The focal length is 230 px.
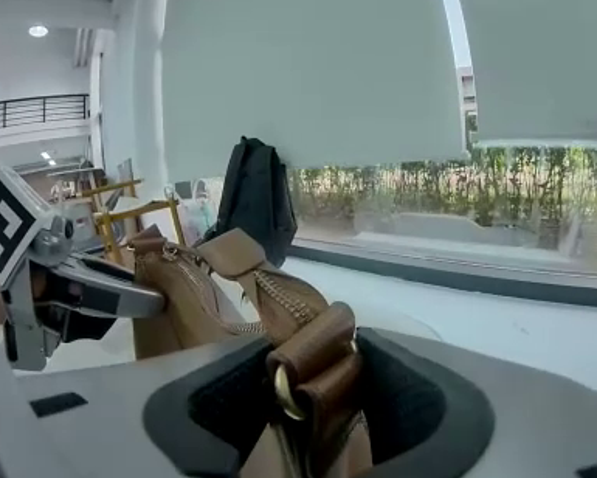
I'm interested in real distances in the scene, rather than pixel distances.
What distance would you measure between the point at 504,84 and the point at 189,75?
140.4 centimetres

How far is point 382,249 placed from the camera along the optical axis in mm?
790

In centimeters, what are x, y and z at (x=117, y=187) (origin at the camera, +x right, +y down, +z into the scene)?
(-102.3, -26.3, 113.7)

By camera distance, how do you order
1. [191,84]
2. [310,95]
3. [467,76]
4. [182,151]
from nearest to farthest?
[467,76], [310,95], [191,84], [182,151]

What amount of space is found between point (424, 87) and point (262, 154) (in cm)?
52.7

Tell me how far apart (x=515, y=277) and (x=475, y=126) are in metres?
0.404

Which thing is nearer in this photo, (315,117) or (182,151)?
(315,117)

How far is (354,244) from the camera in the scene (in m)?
0.868

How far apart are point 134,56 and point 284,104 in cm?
140.9

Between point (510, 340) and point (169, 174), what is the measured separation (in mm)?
1848

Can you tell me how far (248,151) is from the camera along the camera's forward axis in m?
0.794

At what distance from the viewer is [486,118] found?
1.155ft

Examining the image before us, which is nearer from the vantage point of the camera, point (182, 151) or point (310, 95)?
point (310, 95)

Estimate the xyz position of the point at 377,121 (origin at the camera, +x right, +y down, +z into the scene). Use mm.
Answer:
(208, -312, 552)

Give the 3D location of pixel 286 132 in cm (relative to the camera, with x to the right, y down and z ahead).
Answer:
(-4.8, -36.4, 75.5)

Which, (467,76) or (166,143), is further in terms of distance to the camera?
(166,143)

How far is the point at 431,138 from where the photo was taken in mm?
480

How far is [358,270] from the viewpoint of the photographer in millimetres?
784

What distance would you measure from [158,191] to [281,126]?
117.7 cm

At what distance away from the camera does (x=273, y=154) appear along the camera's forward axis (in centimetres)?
73.6

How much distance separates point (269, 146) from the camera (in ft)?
2.408

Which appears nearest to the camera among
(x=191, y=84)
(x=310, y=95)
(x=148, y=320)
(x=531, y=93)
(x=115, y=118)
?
(x=148, y=320)

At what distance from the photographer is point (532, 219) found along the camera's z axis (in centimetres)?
51.2
